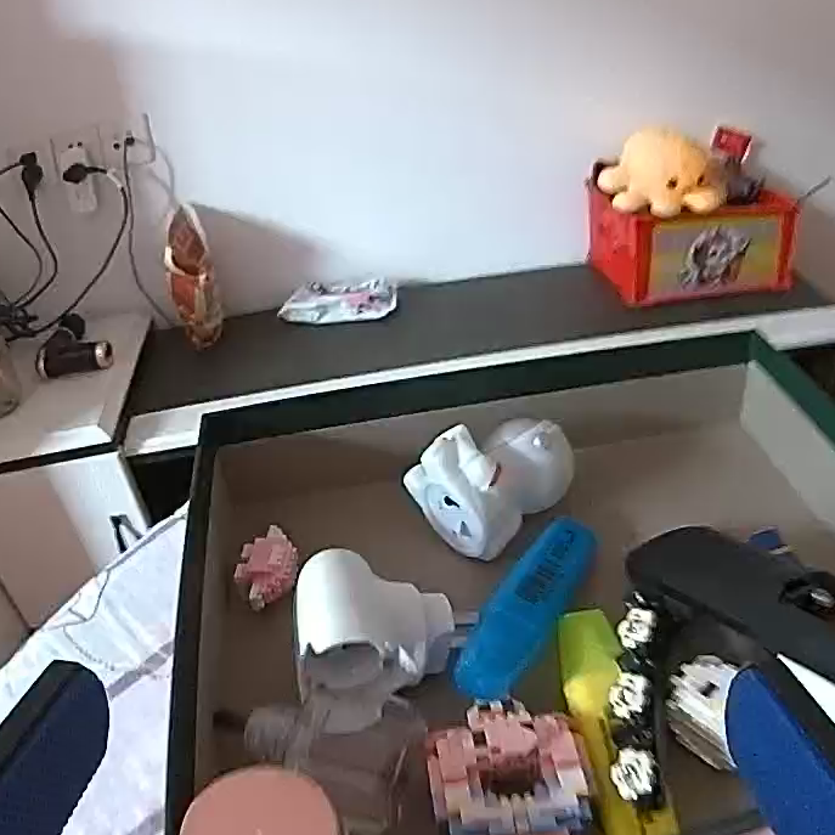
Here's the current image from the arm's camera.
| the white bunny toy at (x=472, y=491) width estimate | 1.9 inches |
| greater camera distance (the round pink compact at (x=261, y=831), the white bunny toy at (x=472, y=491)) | the white bunny toy |
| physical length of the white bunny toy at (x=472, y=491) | 2.6 inches |
